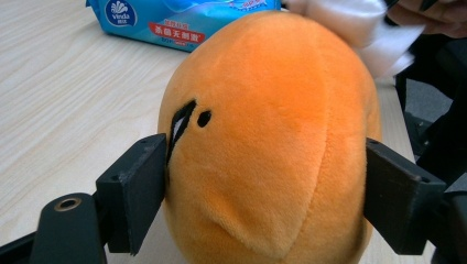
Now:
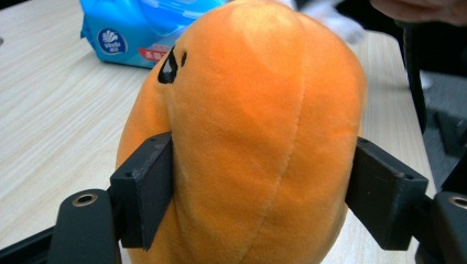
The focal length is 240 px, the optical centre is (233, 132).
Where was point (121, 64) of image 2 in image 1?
[127, 37]
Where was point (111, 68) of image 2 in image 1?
[116, 41]
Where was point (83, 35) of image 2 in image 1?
[88, 4]
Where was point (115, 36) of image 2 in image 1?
[124, 8]
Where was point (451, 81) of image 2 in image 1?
[416, 85]
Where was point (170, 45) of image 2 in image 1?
[182, 22]
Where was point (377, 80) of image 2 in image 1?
hidden
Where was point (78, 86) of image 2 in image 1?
[84, 55]
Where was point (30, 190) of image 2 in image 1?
[48, 151]
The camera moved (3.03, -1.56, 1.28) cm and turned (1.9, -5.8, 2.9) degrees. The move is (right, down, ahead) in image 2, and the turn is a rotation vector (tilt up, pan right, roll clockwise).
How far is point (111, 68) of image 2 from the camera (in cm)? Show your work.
Match in image 1: (116, 41)
Lens distortion: small
With the camera's turn undone = (116, 41) rotated by (-1.9, 5.8, -2.9) degrees = (142, 59)
Shift in x = 142 − 111 = 31 px
Pixels from centre = 142 − 233 = -91 px
Depth = (focal length × move right − pixels from centre × move ahead) / shift = (240 × 3.03 − (-91) × 1.28) / 31 = (727.2 − (-116.48)) / 31 = 843.68 / 31 = 27.2 cm
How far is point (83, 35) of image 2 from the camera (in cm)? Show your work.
Match in image 1: (88, 4)
Lens distortion: small
With the camera's turn undone = (88, 4) rotated by (-1.9, 5.8, -2.9) degrees = (116, 27)
Shift in x = 116 − 83 = 33 px
Pixels from centre = 116 − 233 = -117 px
Depth = (focal length × move right − pixels from centre × move ahead) / shift = (240 × 3.03 − (-117) × 1.28) / 33 = (727.2 − (-149.76)) / 33 = 876.96 / 33 = 26.6 cm
